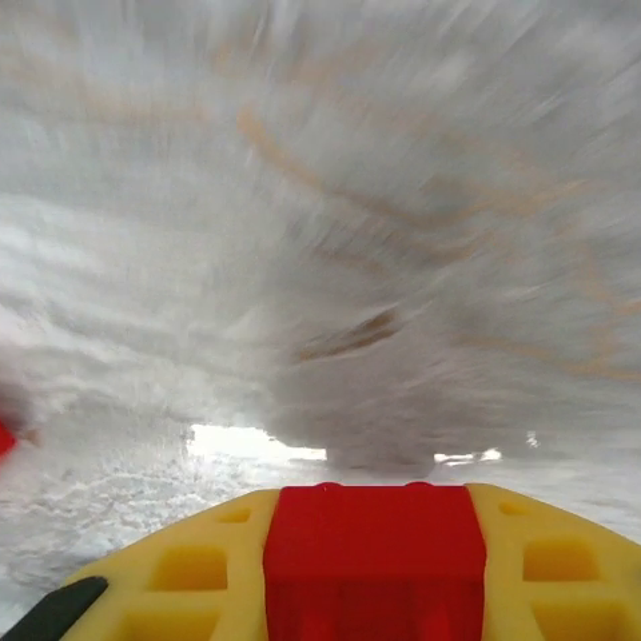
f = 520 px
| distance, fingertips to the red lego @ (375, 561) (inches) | 0.9 |
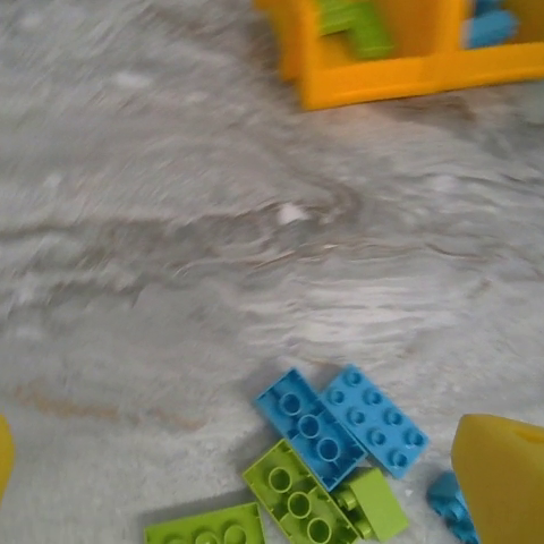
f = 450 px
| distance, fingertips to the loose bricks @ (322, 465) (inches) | 7.2 |
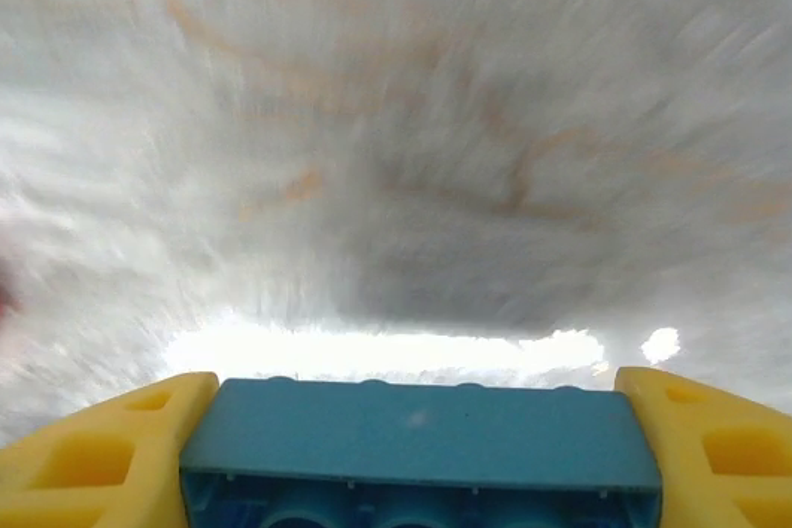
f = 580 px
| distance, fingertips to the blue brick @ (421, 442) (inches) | 1.0 |
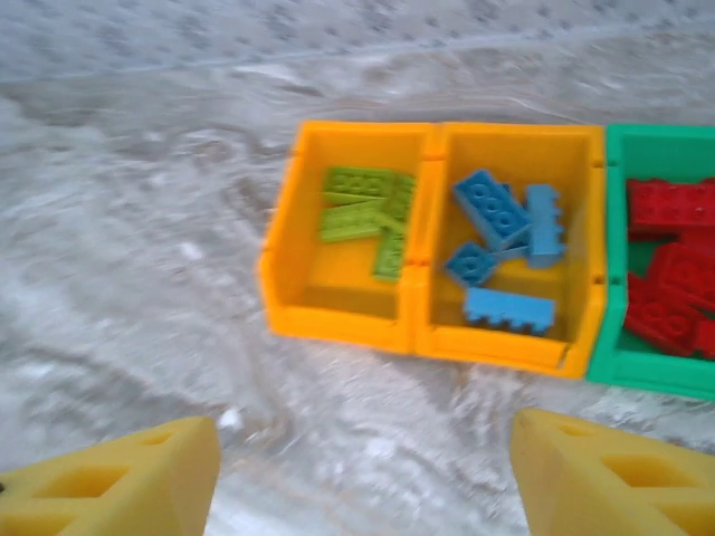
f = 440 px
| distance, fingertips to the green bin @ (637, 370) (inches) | 10.5 |
